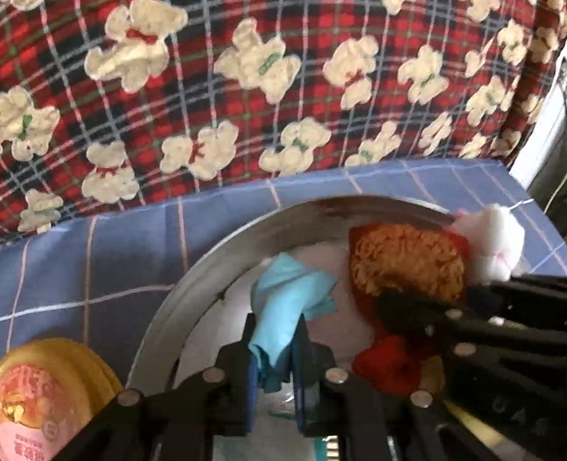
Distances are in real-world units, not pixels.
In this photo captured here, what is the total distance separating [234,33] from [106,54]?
0.307ft

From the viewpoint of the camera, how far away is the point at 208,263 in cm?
13.5

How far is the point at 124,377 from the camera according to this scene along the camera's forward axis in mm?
142

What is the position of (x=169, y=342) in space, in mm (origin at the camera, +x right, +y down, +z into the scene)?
(-57, 56, 122)

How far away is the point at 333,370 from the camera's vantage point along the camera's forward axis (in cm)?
7.8

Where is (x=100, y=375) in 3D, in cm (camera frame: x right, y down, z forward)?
(-9.7, 7.5, 10.7)

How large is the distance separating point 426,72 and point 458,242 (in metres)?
0.225

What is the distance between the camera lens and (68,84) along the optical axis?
0.132 metres

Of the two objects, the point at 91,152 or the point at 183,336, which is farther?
the point at 91,152

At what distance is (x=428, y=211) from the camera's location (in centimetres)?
17.9

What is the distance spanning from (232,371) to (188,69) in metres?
0.200

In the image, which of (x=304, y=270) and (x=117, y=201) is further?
(x=117, y=201)

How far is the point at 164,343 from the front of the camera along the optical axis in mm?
116

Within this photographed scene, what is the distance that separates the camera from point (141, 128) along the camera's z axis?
195 mm

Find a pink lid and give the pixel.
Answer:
(35, 405)

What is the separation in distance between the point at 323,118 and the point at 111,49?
0.668ft

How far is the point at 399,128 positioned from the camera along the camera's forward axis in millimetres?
299

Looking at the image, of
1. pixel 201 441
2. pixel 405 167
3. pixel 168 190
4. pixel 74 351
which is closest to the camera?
pixel 201 441
